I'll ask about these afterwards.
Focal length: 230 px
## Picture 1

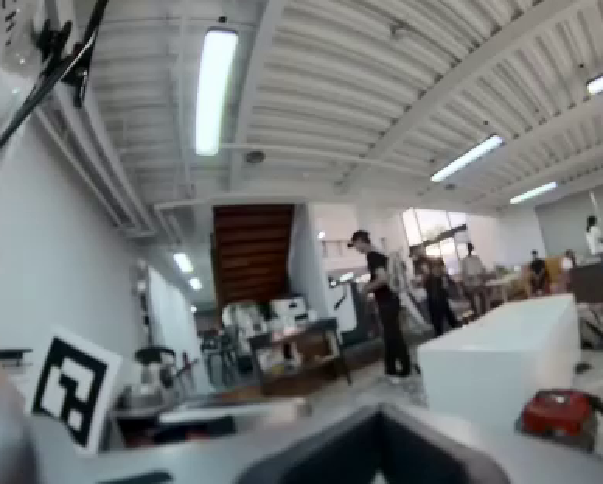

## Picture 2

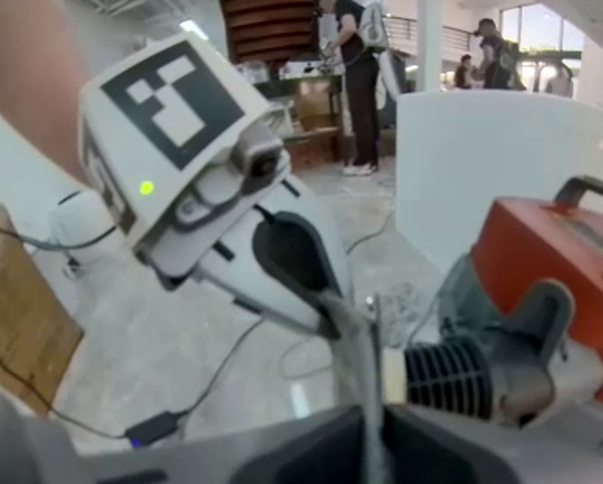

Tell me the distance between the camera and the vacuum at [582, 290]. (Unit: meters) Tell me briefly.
Somewhere near 0.07m.
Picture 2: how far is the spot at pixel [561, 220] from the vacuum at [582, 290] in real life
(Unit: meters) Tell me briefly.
About 0.09m.
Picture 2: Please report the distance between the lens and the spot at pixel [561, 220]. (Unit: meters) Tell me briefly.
0.12m or so.
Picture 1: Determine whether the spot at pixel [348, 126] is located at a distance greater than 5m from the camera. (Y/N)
N.
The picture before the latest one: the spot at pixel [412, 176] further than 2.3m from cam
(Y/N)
Y.
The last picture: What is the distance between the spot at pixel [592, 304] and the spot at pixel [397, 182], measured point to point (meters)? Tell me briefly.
~0.97m
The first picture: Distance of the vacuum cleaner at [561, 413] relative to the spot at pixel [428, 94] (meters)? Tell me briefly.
approx 2.87m
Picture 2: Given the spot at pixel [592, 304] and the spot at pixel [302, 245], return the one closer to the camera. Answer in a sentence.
The spot at pixel [592, 304] is in front.
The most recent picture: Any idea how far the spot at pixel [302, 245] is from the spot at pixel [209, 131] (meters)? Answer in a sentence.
That's roughly 0.09m.
